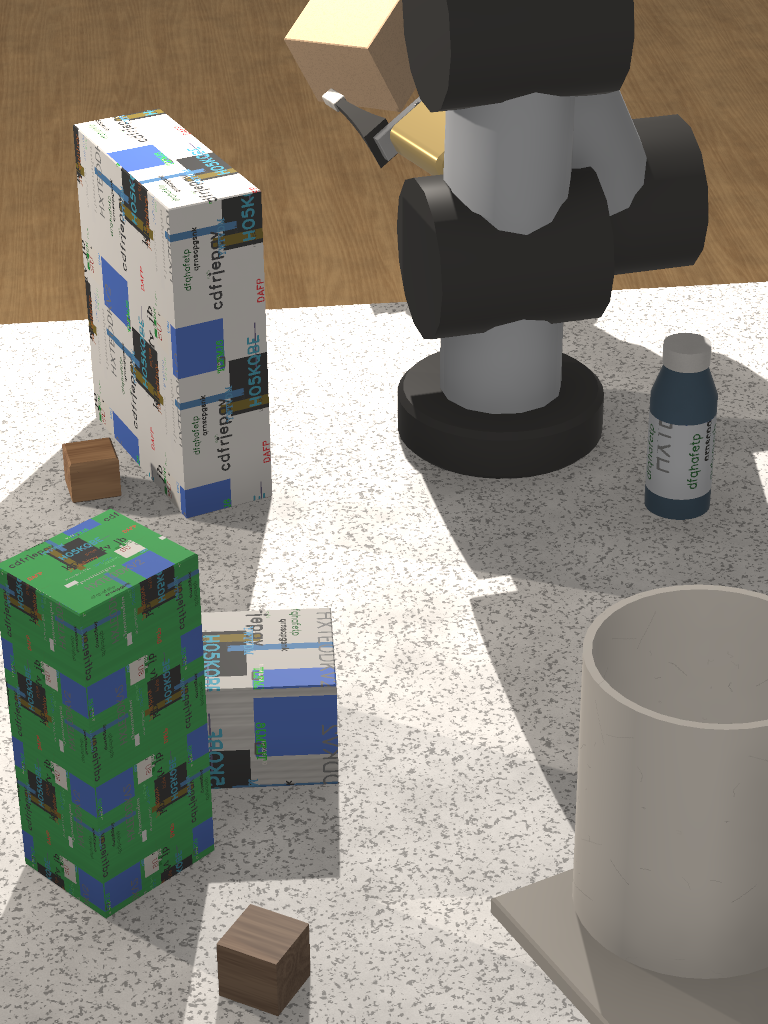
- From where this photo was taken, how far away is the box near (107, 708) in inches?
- 44.0 inches.
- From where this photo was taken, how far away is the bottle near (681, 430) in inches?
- 57.9 inches.
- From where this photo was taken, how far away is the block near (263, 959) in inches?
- 43.3 inches.
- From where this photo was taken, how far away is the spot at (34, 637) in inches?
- 43.9 inches.
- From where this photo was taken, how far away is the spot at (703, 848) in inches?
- 29.2 inches.
